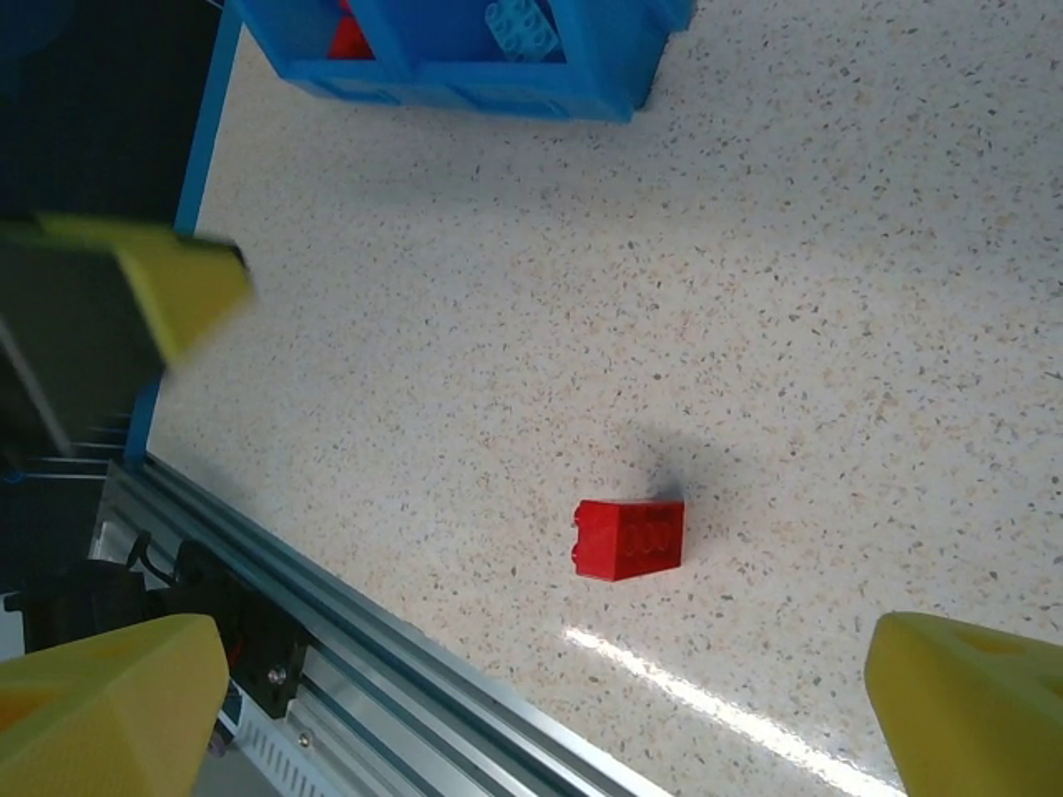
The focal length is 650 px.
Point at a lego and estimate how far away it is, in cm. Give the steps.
Location: (630, 537)
Edge pixels: (628, 502), (628, 578)
Apparent size = 578 - 502 = 76 px
Real size: about 3.3 cm
Depth = focal length * real size / apparent size = 650 * 3.3 / 76 = 28.2 cm
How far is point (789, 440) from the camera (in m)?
0.287
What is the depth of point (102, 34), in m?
0.638
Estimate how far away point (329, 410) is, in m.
0.492
